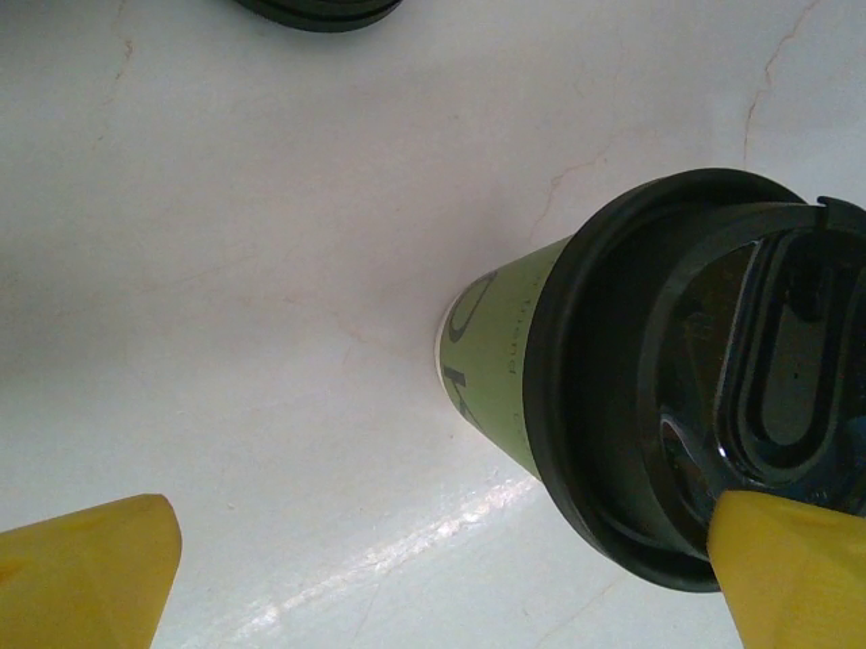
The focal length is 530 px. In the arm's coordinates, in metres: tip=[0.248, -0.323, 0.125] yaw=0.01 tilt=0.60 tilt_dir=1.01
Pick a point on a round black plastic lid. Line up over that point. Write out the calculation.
Round black plastic lid: at (636, 407)
Where the gripper would land: (339, 434)
Error right in the picture ≈ 0.030 m
Error up in the picture ≈ 0.020 m
Picture right, in the arm's axes = (cos(yaw), sin(yaw)) = (cos(0.01), sin(0.01)) = (1.000, 0.010)
Picture up, in the arm's axes = (-sin(yaw), cos(yaw)) = (-0.010, 1.000)
Move = error right × picture right + error up × picture up = 0.030 × (1.000, 0.010) + 0.020 × (-0.010, 1.000) = (0.030, 0.020) m
Target = tip + move = (0.248, -0.323) + (0.030, 0.020) = (0.278, -0.303) m
Length of the move = √(0.030² + 0.020²) = 0.036 m
Already lined up (within 0.02 m)? 0.036 ≥ 0.02, so no
